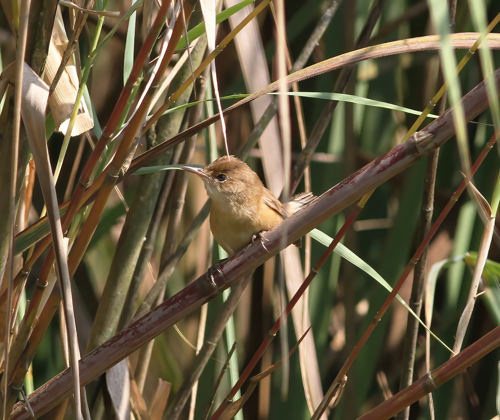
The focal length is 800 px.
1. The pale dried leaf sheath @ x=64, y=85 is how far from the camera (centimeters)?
35.3 cm
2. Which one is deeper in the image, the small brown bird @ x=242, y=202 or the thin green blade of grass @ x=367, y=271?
the small brown bird
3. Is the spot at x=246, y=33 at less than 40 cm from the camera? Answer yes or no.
yes
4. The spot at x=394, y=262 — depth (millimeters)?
539 mm
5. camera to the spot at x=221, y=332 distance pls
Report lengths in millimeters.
434 mm
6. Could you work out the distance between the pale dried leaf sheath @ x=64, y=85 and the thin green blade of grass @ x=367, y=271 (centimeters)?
15.7 cm
